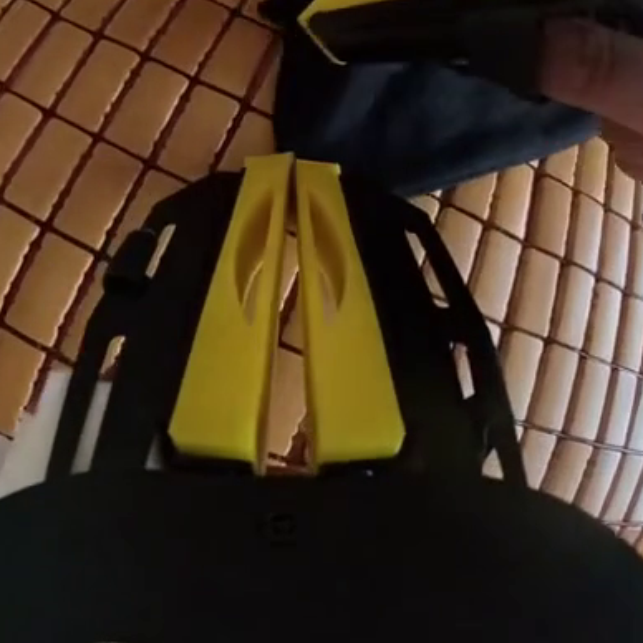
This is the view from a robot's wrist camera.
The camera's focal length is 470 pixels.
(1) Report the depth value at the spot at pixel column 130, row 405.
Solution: Roughly 7.0 cm
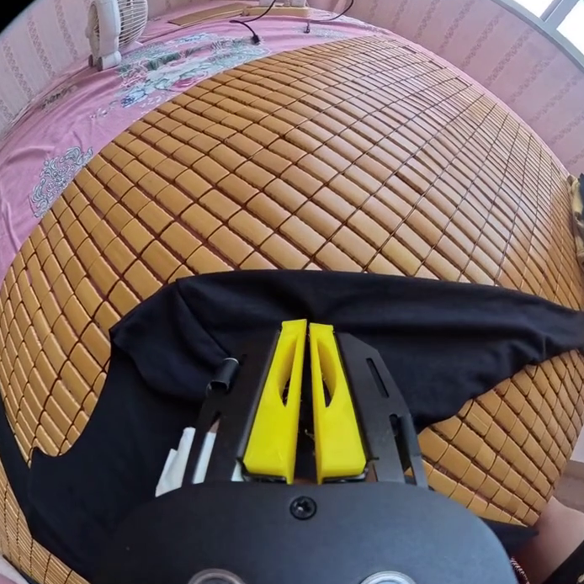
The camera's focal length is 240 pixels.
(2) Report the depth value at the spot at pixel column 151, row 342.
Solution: Roughly 18.1 cm
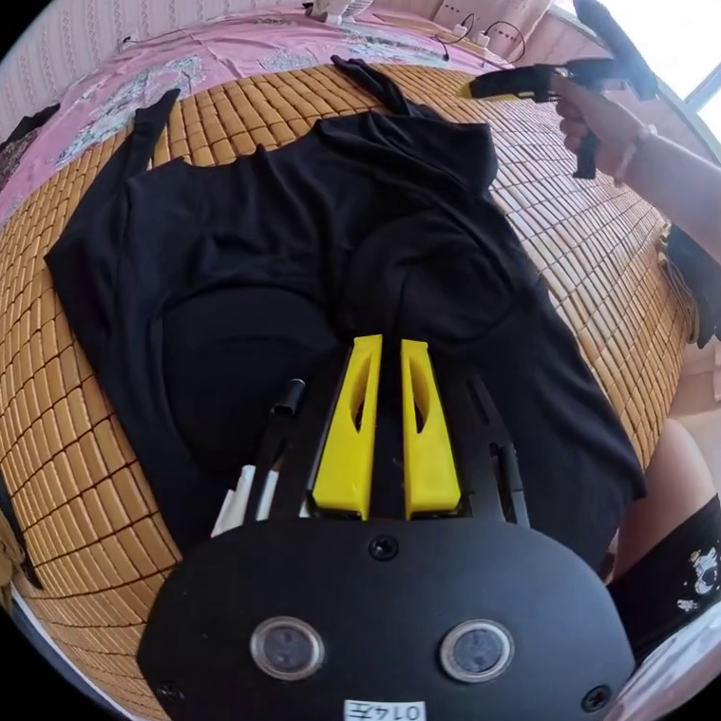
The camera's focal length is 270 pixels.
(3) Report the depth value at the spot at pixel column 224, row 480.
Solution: Roughly 13.3 cm
